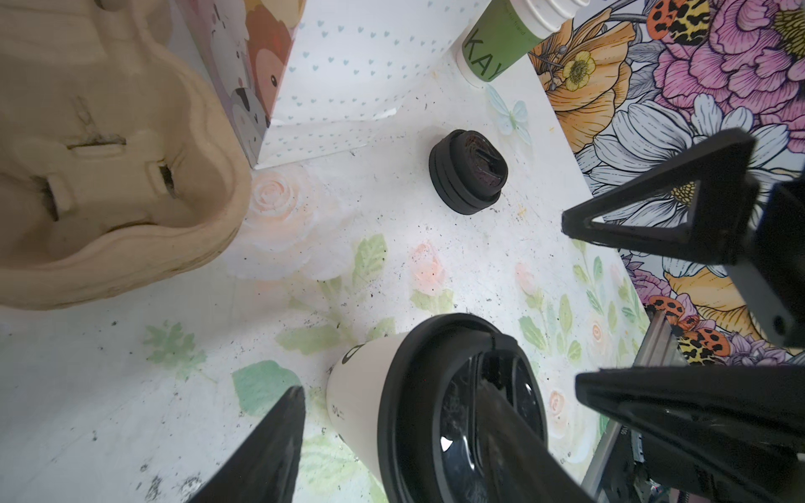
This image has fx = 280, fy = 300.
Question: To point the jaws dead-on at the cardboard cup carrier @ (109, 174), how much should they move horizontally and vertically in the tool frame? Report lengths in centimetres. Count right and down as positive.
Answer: (-14.4, -5.1)

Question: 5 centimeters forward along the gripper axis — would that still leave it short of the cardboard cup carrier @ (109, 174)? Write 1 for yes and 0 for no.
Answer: 1

